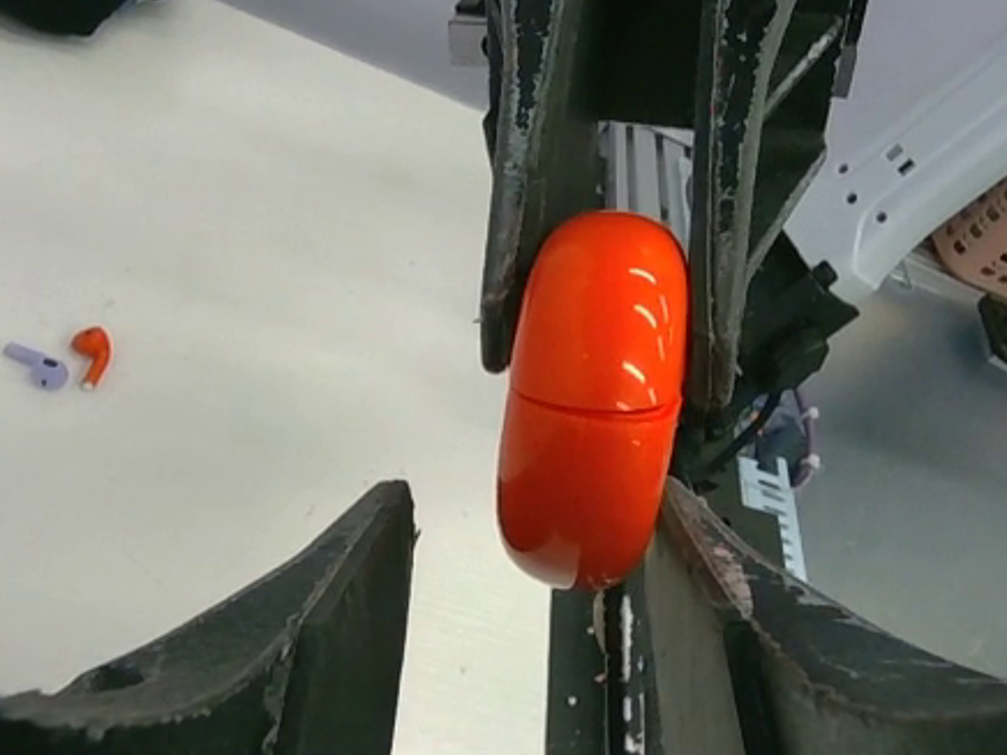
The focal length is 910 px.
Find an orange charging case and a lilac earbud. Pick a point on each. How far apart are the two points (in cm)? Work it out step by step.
Orange charging case: at (603, 319), depth ≈ 9.9 cm
Lilac earbud: at (49, 372), depth ≈ 40.9 cm
Gap across the image ≈ 23.1 cm
Depth gap = 40.9 − 9.9 = 31.0 cm
Total distance = √(gap across the image² + depth gap²) = √(23.1² + 31.0²) = 38.7 cm
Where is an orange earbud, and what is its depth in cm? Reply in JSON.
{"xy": [91, 342], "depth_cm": 43.0}
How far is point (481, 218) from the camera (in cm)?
63.1
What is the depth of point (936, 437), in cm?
70.9
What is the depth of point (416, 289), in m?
0.561
